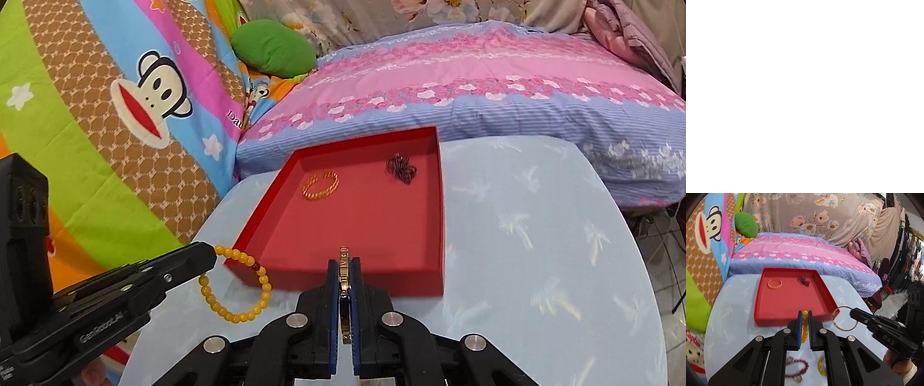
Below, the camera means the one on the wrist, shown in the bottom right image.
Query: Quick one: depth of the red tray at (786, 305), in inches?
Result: About 11.6 inches
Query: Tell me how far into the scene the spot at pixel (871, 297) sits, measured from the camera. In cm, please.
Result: About 97.1 centimetres
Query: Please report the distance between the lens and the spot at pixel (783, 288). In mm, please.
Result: About 352 millimetres
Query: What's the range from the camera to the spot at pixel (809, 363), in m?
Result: About 0.172 metres
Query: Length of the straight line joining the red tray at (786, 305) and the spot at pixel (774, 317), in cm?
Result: About 5.9 centimetres
